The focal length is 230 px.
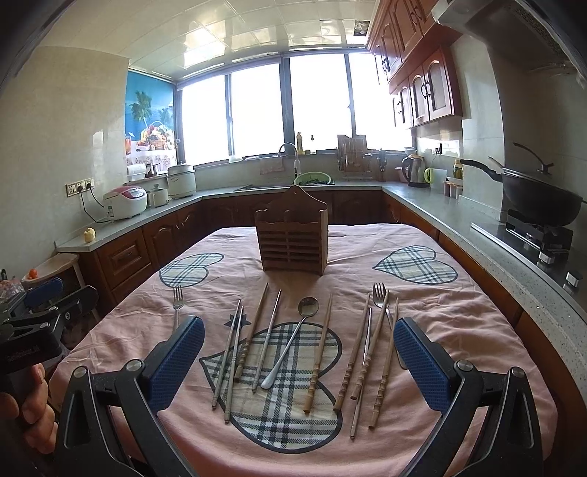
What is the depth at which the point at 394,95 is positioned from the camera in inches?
62.30

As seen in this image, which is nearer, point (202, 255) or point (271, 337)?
point (271, 337)

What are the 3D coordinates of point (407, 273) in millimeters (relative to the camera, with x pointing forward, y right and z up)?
(451, 240, -47)

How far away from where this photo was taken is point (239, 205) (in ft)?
5.577

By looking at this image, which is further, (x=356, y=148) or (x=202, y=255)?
(x=356, y=148)

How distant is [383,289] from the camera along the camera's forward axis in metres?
0.396

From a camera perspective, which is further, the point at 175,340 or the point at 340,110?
the point at 340,110

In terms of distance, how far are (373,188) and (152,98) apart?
94.31 inches

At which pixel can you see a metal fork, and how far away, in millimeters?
(177, 306), 389 millimeters

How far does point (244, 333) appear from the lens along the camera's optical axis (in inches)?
12.90

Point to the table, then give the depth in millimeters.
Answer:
(459, 312), 295 millimeters

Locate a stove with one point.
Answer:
[531,249]

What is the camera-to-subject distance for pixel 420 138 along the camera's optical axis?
1798 mm

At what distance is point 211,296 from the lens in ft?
1.384

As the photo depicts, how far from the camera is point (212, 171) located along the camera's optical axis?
2226 millimetres

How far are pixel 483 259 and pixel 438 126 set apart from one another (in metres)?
1.328

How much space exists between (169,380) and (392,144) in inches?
95.96

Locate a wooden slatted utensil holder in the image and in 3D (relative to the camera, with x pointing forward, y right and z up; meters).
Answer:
(292, 237), at (0.470, -0.010, 0.030)

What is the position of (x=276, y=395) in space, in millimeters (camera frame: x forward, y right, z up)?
(222, -25, -166)

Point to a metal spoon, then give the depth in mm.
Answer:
(292, 341), 305 mm

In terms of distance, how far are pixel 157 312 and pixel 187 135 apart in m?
2.620

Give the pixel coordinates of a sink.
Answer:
(260,187)

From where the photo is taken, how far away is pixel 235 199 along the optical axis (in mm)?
1685
